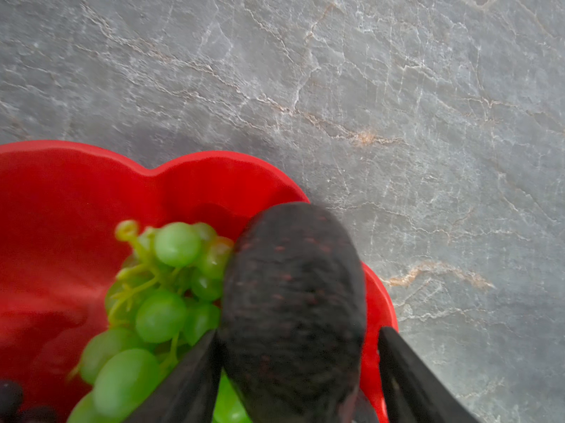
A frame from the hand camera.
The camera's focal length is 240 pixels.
What's the camera depth reading for the point at column 72, row 88 in cm? Roughly is fine. Answer: 14 cm
Estimate, in the real 3D scene, the distance from the point at column 46, row 271 to the point at column 546, row 105. (in cm) Roughly is fine. Answer: 45 cm
The point at column 93, row 49 closer than the point at column 546, row 105? Answer: Yes
With the point at column 135, row 75 as zero, what's the depth of the point at column 412, row 142 in cm? Roughly is fine. Answer: 5 cm
When you look at this picture and think about how far things are from the camera, which would you say is nearer, the point at column 452, row 217 or the point at column 46, row 271? Answer: The point at column 46, row 271
Estimate the true distance between the point at column 452, row 217 and the point at column 93, row 49. (in cm) Roughly is fine. Answer: 29 cm
